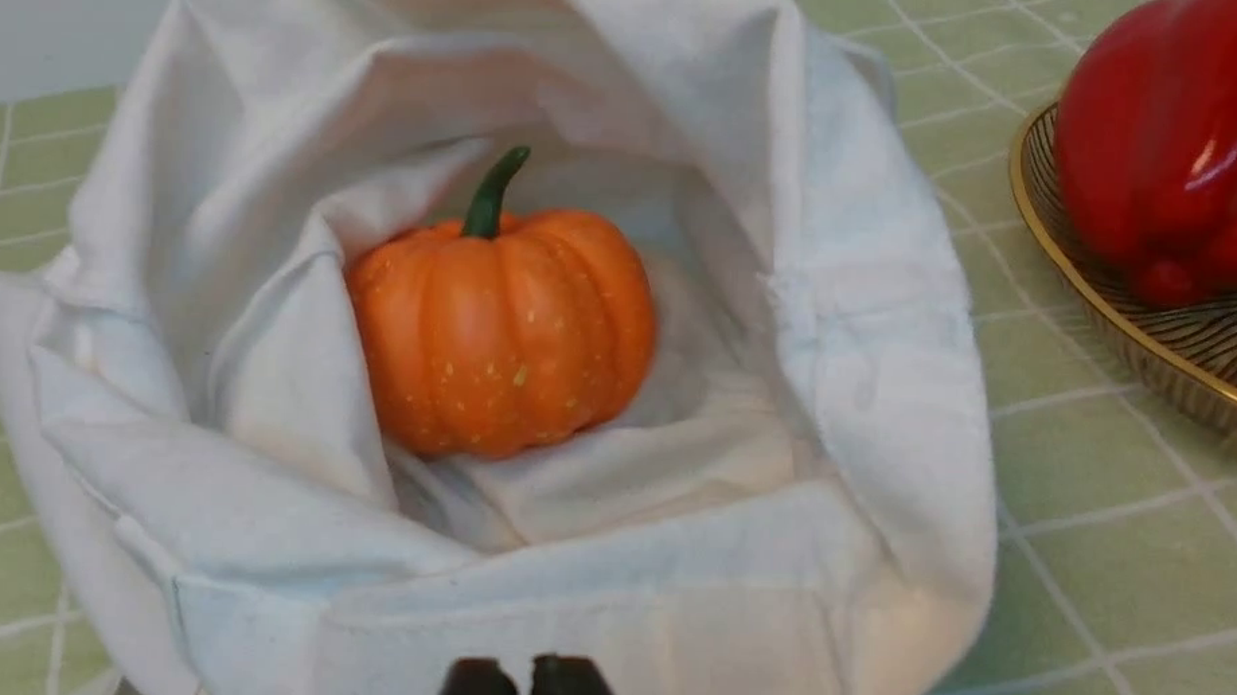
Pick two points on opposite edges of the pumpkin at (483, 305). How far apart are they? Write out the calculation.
True size ≈ 6.5 cm
Opposite edges: (430, 226), (572, 437)
Apparent size = √((572 - 430)² + (437 - 226)²) = 254 px
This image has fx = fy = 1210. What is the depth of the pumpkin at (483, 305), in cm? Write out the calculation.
Distance from the camera = focal length × true size / apparent size = 1210 × 6.5 / 254 = 31.0 cm
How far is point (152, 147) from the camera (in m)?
0.273
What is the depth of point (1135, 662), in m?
0.273
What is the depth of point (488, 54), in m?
0.288
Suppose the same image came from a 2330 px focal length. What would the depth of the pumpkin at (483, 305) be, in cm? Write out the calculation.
Distance from the camera = focal length × true size / apparent size = 2330 × 6.5 / 254 = 59.6 cm
